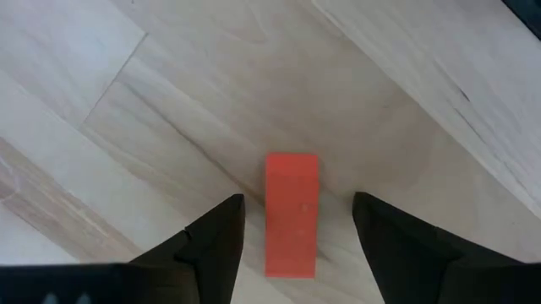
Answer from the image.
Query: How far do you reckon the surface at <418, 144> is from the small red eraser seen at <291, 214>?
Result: ~0.046 m
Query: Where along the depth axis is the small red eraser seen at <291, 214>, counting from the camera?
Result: ~0.090 m
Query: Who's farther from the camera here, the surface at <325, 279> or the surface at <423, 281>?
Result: the surface at <325, 279>
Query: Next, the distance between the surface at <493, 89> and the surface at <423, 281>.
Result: ~0.062 m
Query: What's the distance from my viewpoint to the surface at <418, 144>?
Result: ~0.087 m
